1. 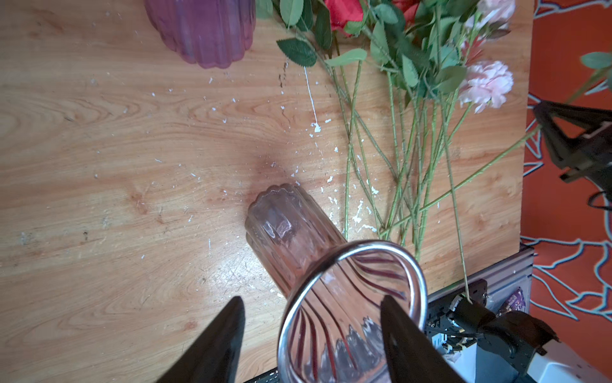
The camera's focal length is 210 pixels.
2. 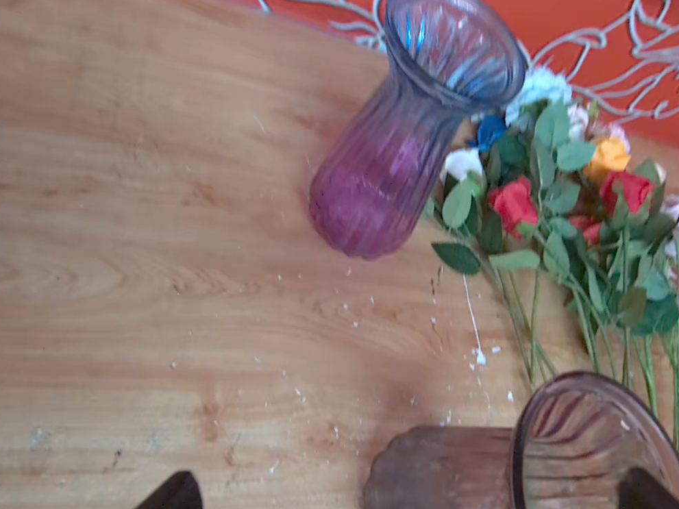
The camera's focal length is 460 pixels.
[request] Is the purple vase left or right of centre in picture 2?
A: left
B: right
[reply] B
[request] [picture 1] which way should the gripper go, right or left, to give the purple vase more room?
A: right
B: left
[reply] A
